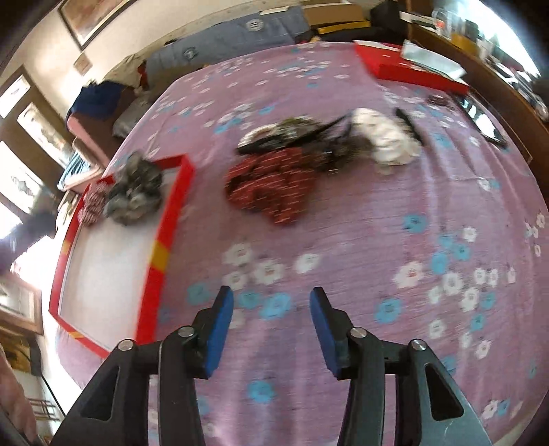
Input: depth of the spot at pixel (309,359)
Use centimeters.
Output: roughly 14.4cm
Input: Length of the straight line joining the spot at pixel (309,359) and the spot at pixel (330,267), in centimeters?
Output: roughly 7.9cm
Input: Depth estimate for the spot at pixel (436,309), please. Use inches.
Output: roughly 5.2in
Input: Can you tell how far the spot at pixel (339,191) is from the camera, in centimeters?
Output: roughly 20.1cm
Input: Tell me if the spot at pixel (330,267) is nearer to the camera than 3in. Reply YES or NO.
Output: NO
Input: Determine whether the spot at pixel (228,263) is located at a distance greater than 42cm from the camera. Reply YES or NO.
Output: NO
